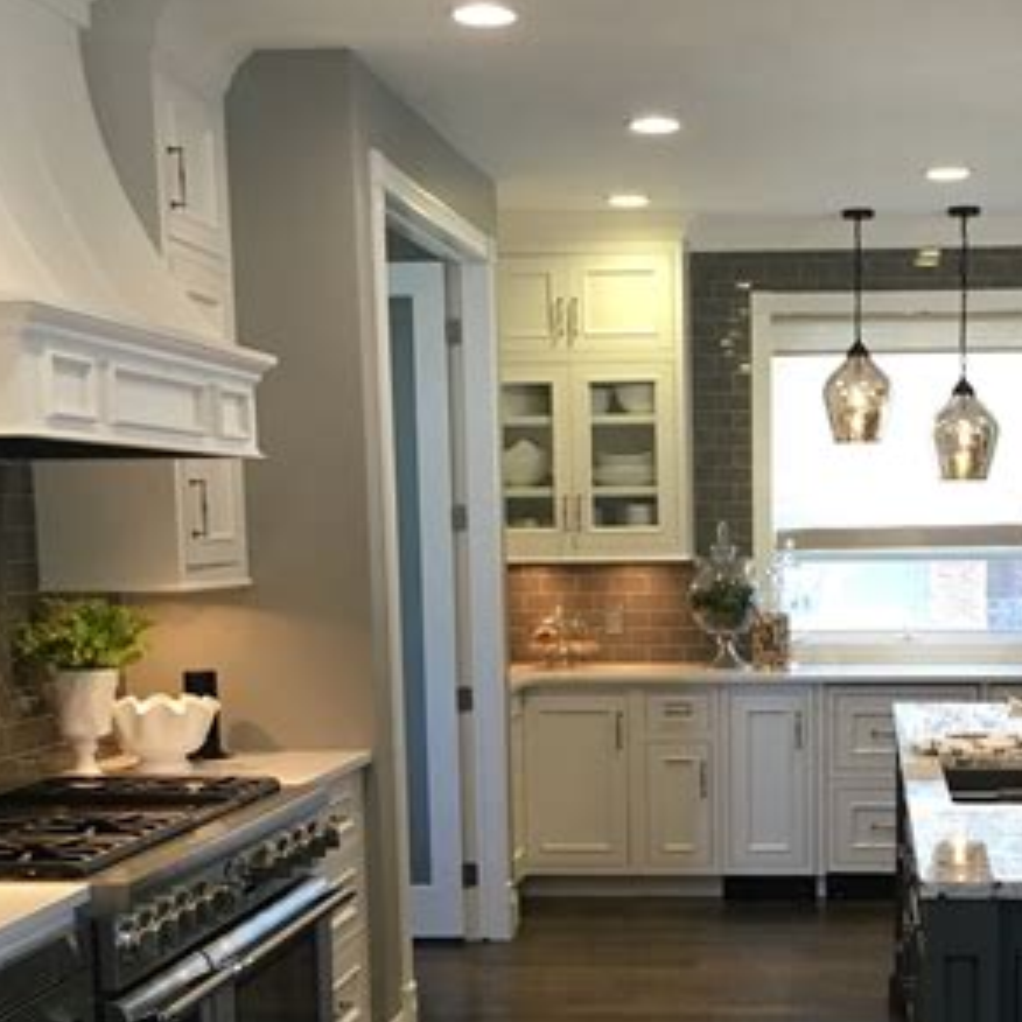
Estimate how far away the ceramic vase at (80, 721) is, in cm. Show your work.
Opposite edges: (84, 669), (84, 774)
Real size ≈ 23.9 cm
Apparent size = 774 − 669 = 105 px
Focal length ≈ 1760 px
Distance from the camera = focal length × real size ÷ apparent size = 1760 × 23.9 ÷ 105 = 400.6 cm
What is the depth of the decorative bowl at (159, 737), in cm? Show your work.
Opposite edges: (112, 713), (219, 713)
Real size ≈ 25.4 cm
Apparent size = 219 − 112 = 107 px
Distance from the camera = focal length × real size ÷ apparent size = 1760 × 25.4 ÷ 107 = 417.8 cm
